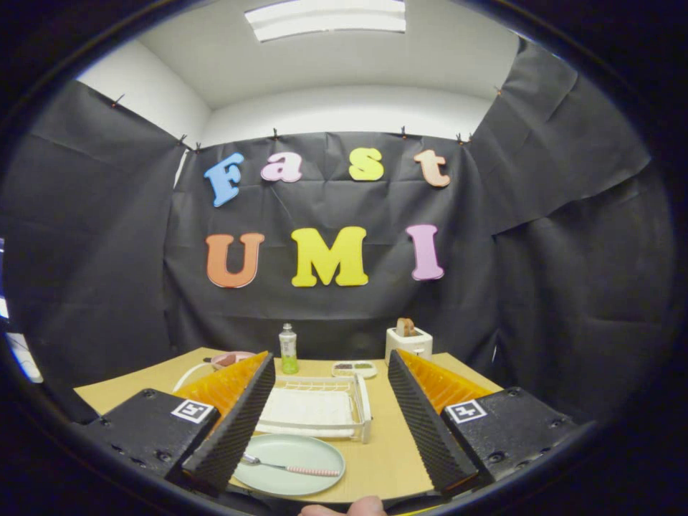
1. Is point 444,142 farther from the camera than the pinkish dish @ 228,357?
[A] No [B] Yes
[B] Yes
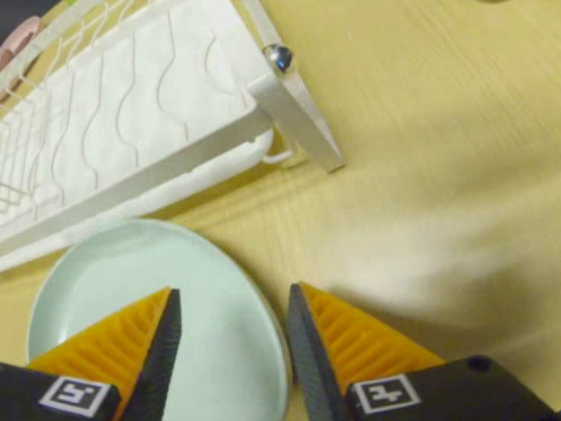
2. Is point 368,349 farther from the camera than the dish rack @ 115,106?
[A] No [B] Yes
[A] No
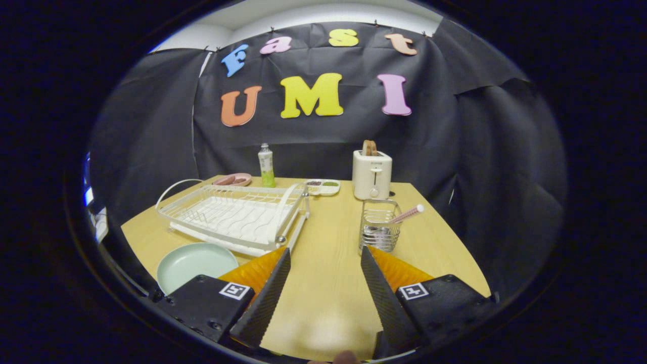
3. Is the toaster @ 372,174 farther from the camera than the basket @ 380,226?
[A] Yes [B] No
[A] Yes
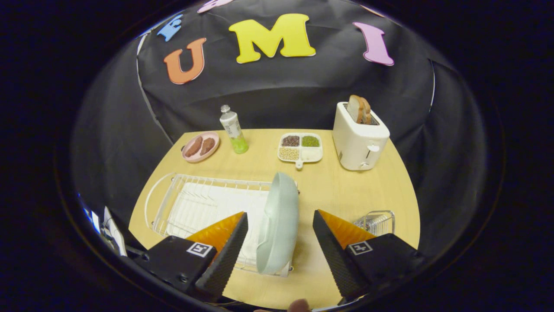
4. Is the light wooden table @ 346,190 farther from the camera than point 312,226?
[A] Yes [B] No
[A] Yes
